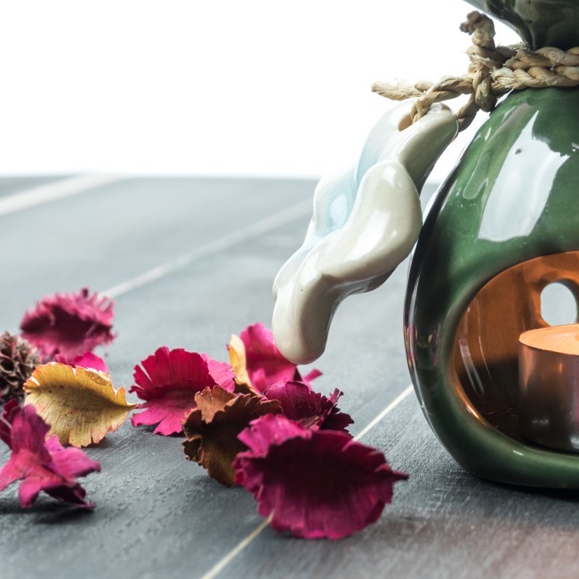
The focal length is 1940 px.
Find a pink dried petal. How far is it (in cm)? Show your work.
Position in the image: (312, 478)
Opposite edges: (239, 453), (387, 502)
Span in pixels = sqrt((387 - 239)^2 + (502 - 453)^2) = 156 px
True span ≈ 2.3 cm
Distance = focal length * true span / span in pixels = 1940 * 2.3 / 156 = 28.6 cm
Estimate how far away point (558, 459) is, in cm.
30.6
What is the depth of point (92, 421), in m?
0.336
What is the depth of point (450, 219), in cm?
31.1
